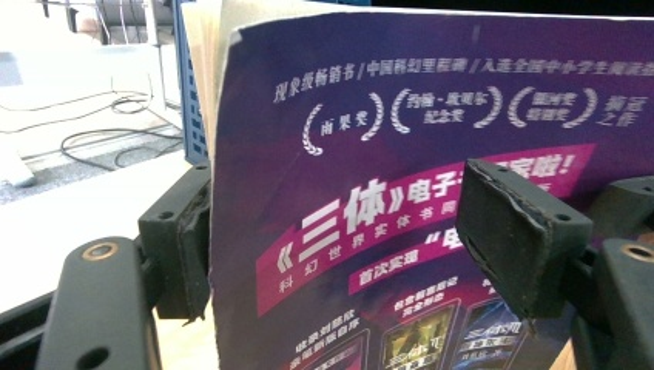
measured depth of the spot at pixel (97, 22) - 254.8 centimetres.
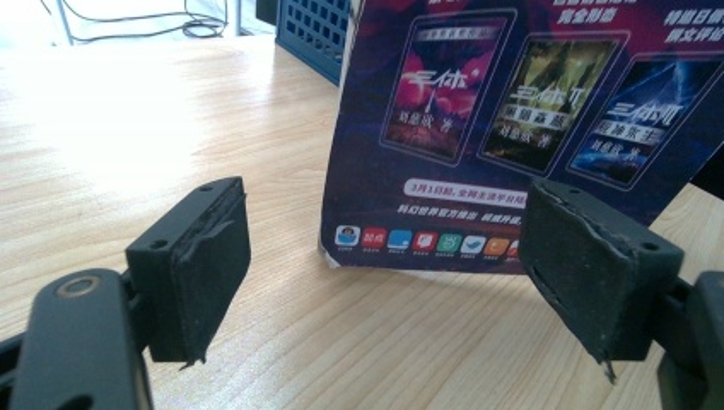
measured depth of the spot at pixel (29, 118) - 26.8 centimetres.
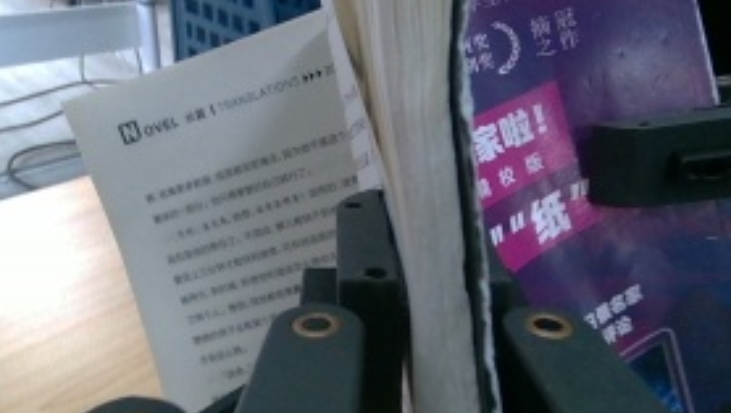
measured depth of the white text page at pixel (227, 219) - 16.8 centimetres.
